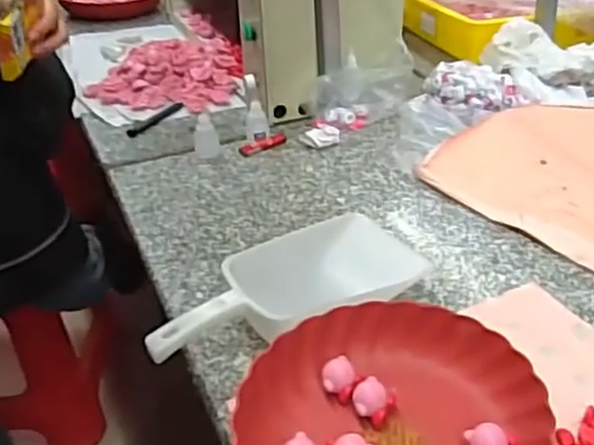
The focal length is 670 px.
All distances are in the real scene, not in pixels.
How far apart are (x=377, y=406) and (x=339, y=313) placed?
0.318 ft

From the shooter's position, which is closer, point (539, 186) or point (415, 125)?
point (539, 186)

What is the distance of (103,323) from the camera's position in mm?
1569

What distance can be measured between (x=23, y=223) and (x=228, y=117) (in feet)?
1.136

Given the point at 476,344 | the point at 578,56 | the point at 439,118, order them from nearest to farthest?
the point at 476,344 < the point at 439,118 < the point at 578,56

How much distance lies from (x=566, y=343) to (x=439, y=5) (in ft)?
2.902

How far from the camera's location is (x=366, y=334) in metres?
0.634

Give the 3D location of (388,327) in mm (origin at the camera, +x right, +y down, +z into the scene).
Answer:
(89, 98, 634)

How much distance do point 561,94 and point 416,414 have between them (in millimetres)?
743

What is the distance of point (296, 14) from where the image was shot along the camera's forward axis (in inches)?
39.51

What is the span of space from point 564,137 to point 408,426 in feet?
1.824

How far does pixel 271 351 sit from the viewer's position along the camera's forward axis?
1.971ft

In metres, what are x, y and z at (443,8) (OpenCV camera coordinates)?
(0.299, -0.433, 1.300)

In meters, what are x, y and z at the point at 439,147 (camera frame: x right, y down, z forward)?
(0.209, -0.109, 0.944)

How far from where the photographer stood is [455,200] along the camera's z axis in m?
0.868

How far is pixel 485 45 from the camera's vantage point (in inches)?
47.23

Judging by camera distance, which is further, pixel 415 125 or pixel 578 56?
pixel 578 56

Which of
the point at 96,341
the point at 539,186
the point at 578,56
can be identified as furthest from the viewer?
the point at 96,341

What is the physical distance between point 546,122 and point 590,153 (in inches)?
3.55

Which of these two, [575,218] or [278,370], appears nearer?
[278,370]

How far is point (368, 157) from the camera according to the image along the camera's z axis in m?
0.986

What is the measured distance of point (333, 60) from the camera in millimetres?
1075

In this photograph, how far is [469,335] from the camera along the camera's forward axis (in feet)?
1.968
